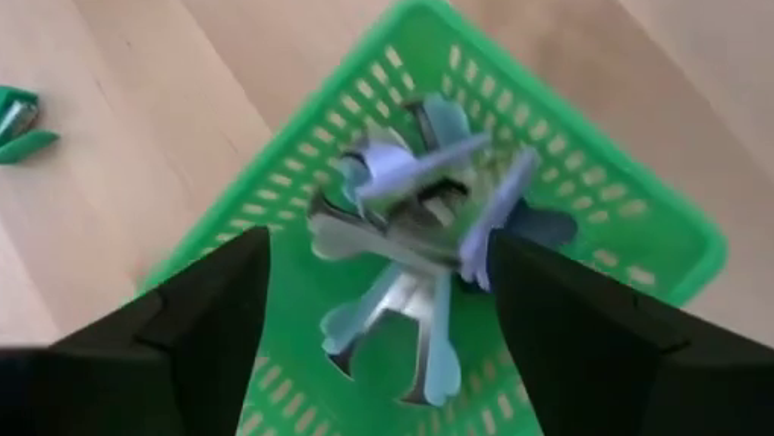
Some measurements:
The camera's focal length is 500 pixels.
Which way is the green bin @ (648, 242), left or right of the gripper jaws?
right
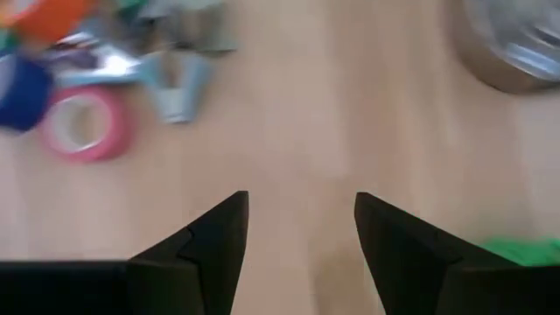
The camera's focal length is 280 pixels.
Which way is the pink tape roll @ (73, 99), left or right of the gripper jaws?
left
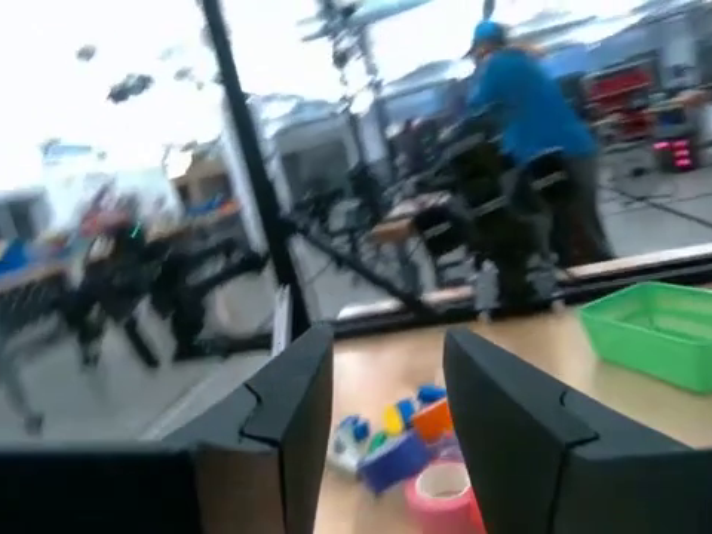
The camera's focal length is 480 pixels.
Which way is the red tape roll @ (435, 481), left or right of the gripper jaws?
right
